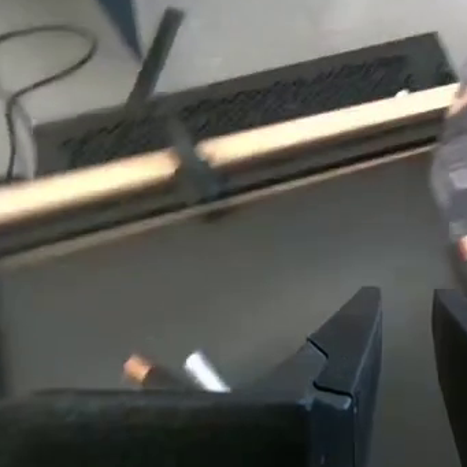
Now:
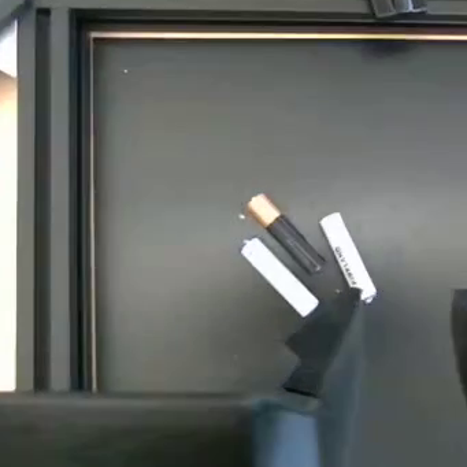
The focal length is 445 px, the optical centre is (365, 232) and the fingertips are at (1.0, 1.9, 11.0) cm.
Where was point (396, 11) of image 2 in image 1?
[200, 196]
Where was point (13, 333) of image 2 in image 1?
out of view
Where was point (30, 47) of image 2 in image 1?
out of view
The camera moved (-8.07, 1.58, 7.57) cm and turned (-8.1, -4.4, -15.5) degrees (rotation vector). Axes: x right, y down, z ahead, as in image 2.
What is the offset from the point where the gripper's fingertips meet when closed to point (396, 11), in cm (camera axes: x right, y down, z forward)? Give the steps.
Match in image 1: (200, 196)
Lens distortion: small
Corrected for the turn = (200, 196) rotated by (8.1, 4.4, 15.5) degrees = (257, 95)
Parallax in x = 257 − 396 = -139 px
Pixels from centre = 257 − 365 = -108 px
Depth = (focal length × move right − pixels from centre × move ahead) ÷ parallax = (445 × (-8.07) − (-108) × 7.57) ÷ (-139) = (-3591.15 − (-817.56)) ÷ (-139) = -2773.59 ÷ (-139) = 20.0 cm
Right of the camera = (x − centre x) × depth ÷ focal length = (396 − 365) × 20.0 ÷ 445 = 1.4 cm
Down from the camera = (y − centre y) × depth ÷ focal length = (11 − 232) × 20.0 ÷ 445 = -9.9 cm
From the fingertips = (right, down, depth) − fingertips = (1.4, -9.9, 20.0) − (1.0, 1.9, 11.0) = (0.4, -11.8, 9.0) cm
If I closed now, would that point be between the fingertips? no
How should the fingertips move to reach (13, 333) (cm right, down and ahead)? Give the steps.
Match in image 1: out of view, so can't triangulate
Depth by eye ≈ 17.9 cm
Right of the camera ≈ -14.4 cm
Down from the camera ≈ 4.1 cm
From the fingertips = (right, down, depth) − fingertips = (-14.4, 4.1, 17.9) − (1.0, 1.9, 11.0) = (-15.4, 2.2, 6.9) cm
If I closed now, would that point be between the fingertips? no
